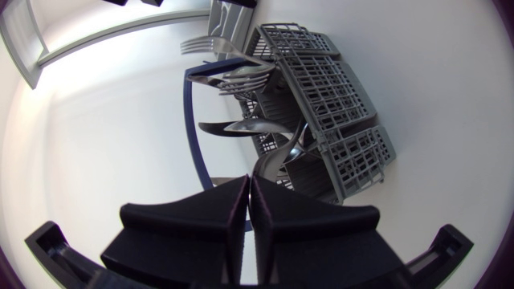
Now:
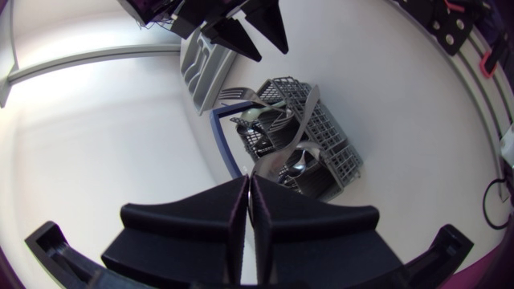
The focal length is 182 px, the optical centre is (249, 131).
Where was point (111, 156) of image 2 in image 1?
[137, 121]
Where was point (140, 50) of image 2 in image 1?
[167, 17]
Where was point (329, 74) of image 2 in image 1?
[352, 18]
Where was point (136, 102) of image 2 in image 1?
[167, 67]
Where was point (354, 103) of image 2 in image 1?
[388, 60]
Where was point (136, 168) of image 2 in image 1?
[161, 132]
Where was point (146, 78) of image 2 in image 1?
[179, 43]
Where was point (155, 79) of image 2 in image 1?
hidden
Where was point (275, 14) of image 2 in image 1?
out of view
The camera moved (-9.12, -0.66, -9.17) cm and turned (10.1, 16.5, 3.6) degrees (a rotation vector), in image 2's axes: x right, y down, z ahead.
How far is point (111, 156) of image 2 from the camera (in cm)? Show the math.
In image 1: (137, 121)
Lens distortion: too large to triangulate
Depth ≈ 65.4 cm
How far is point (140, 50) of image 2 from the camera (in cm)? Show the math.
In image 1: (167, 17)
Lens distortion: too large to triangulate
Depth ≈ 78.0 cm
